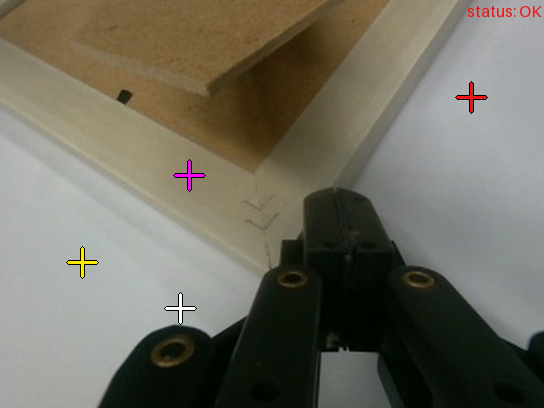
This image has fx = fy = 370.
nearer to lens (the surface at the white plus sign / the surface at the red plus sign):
the surface at the white plus sign
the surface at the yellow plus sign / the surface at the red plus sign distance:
16.3 centimeters
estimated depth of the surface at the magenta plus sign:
13.4 centimeters
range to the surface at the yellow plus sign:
13.5 centimeters
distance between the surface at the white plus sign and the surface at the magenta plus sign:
5.0 centimeters
